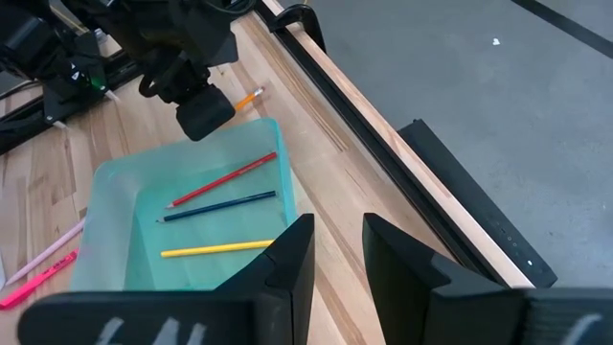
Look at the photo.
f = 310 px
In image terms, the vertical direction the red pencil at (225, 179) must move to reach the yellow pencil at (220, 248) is down.
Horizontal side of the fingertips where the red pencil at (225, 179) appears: left
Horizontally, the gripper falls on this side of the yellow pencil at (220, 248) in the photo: right
